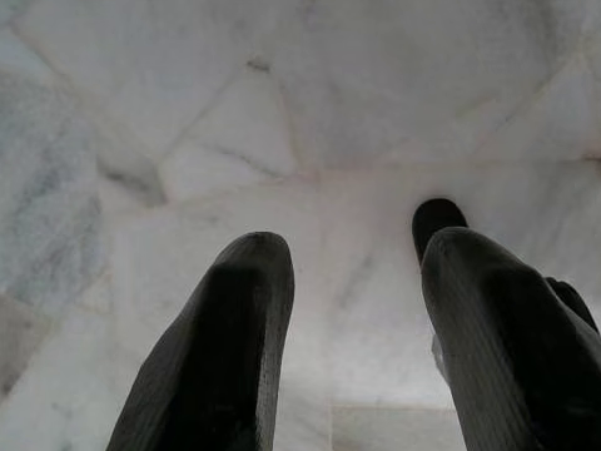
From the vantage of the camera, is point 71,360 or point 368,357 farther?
point 71,360

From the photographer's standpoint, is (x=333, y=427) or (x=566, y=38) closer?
(x=566, y=38)

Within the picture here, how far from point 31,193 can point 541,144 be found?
73.1 centimetres

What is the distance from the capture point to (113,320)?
0.77 m

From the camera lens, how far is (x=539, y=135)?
0.63 metres

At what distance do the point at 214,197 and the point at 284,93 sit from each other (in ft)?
0.57

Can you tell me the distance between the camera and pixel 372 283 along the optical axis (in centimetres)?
68.0

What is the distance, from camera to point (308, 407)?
27.97 inches

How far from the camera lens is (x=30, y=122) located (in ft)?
2.57

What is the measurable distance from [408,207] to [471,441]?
1.969ft

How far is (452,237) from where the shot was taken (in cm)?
9.5

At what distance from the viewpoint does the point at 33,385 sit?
812 millimetres

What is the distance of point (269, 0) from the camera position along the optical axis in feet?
2.26

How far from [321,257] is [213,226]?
0.521 feet

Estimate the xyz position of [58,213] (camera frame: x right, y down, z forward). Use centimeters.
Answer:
(-36.4, -1.8, 77.6)

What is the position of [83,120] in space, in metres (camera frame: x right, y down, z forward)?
(-0.322, -0.155, 0.760)

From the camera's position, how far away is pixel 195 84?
2.350ft

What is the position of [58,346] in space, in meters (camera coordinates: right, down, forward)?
(-0.371, 0.185, 0.794)

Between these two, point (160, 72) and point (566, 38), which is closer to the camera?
point (566, 38)

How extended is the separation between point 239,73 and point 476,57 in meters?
0.32

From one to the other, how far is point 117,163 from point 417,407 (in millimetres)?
545
